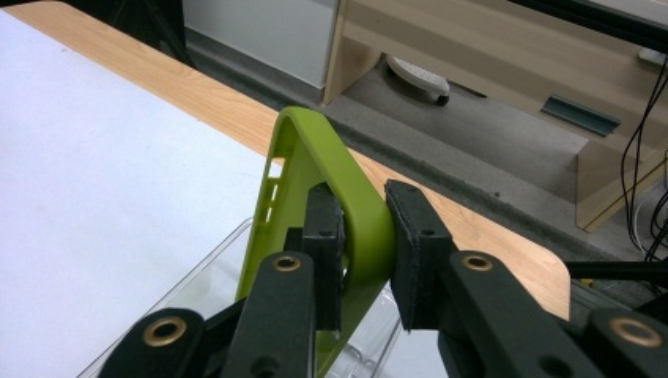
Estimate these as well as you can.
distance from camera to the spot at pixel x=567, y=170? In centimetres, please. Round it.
159 centimetres.
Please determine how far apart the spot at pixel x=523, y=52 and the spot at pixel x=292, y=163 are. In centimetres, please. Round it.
117 centimetres.
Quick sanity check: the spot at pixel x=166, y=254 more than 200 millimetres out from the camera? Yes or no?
Yes.
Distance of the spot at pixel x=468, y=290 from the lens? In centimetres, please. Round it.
6 centimetres.
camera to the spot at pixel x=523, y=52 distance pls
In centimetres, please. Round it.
107 centimetres.
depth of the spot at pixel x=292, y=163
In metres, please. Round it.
0.18 metres.
